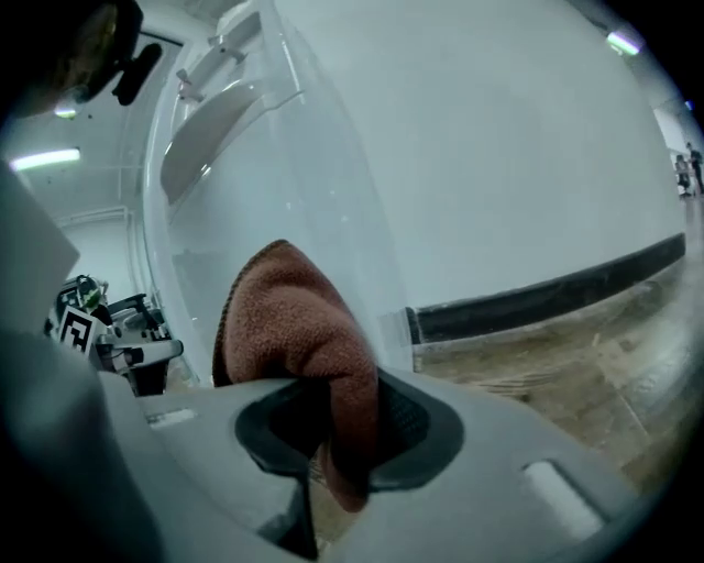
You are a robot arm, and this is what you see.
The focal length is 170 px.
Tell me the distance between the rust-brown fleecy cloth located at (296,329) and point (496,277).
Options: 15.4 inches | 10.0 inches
15.4 inches
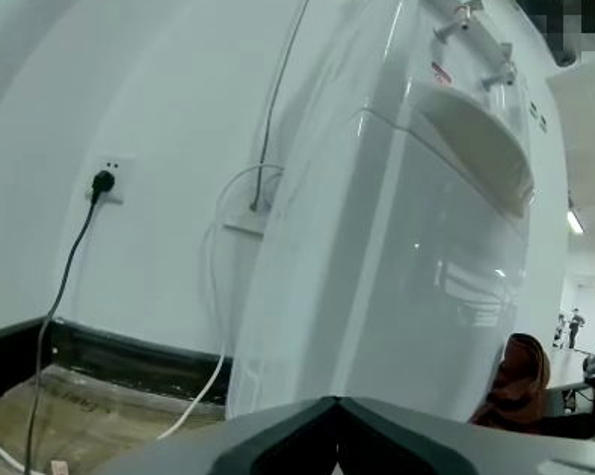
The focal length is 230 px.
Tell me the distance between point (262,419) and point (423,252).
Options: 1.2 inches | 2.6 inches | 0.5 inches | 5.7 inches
5.7 inches
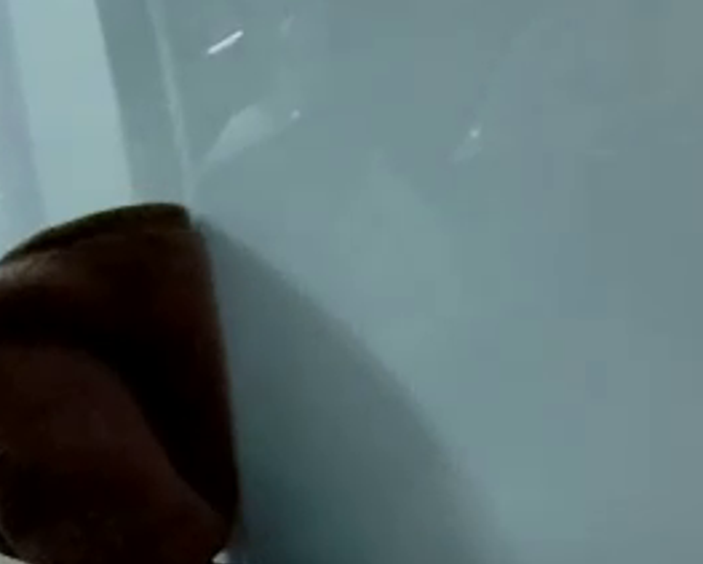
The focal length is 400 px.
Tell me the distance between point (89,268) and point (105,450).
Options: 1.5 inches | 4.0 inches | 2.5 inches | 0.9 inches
1.5 inches
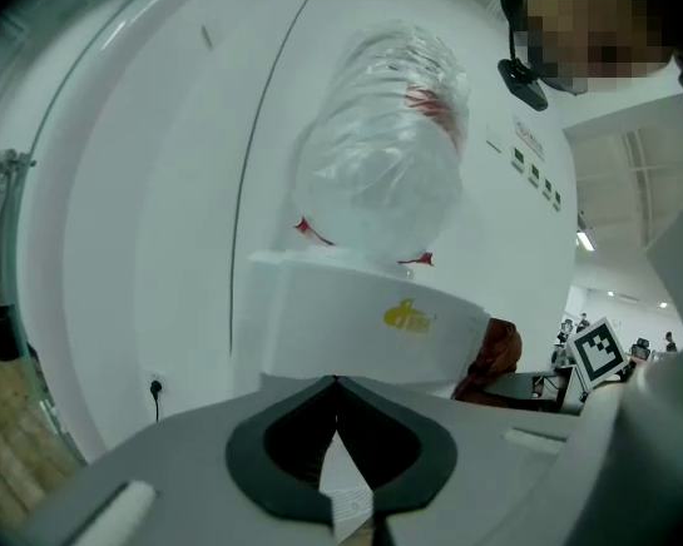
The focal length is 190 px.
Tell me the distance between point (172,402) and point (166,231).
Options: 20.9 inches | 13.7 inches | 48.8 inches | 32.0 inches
20.9 inches
